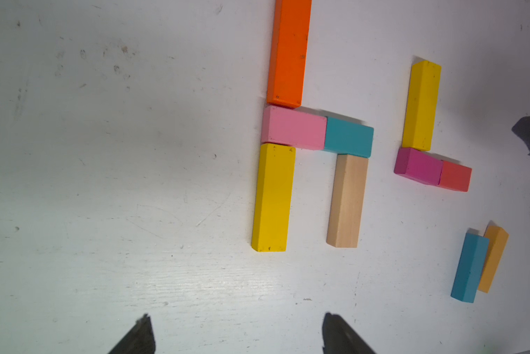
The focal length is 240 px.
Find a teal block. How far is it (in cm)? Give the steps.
Position in the image: (476, 244)
Edge pixels: (461, 301), (478, 235)
Apparent size = √((478 - 461)² + (301 - 235)²) = 68 px
True size ≈ 8.7 cm
Depth = focal length · true size / apparent size = 240 · 8.7 / 68 = 30.7 cm
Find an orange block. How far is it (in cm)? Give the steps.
Position in the image: (287, 55)
Edge pixels: (271, 45), (306, 48)
Apparent size = √((306 - 271)² + (48 - 45)²) = 35 px
True size ≈ 3.1 cm
Depth = focal length · true size / apparent size = 240 · 3.1 / 35 = 21.3 cm
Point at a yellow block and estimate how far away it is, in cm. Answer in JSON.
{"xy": [277, 156], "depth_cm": 20.3}
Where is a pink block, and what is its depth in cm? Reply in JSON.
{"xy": [294, 128], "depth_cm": 20.5}
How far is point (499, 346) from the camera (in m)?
0.394
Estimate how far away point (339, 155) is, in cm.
24.0
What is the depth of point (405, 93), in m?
0.266
